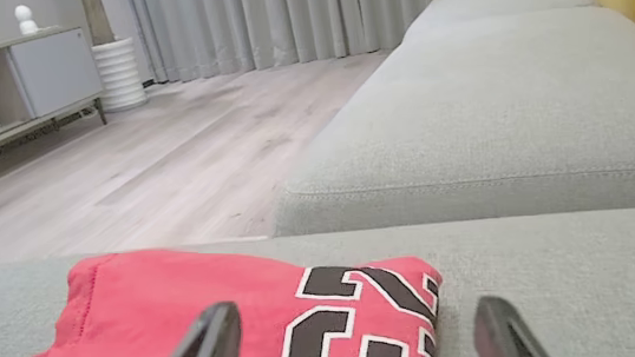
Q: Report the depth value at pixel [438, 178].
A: 615 mm.
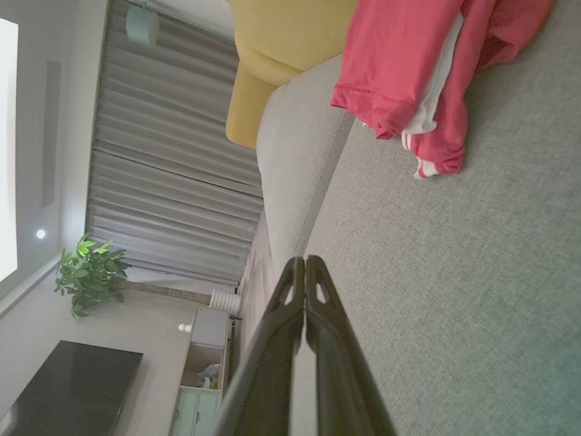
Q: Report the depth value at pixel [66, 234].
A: 3680 mm.
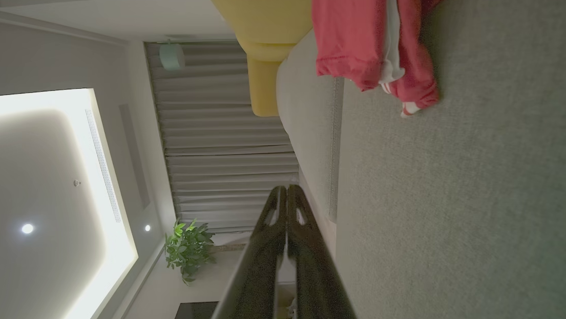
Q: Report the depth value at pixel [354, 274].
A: 309 mm.
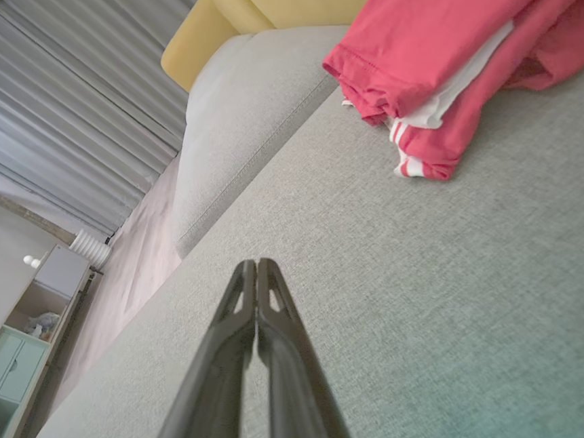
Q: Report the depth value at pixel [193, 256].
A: 400 mm.
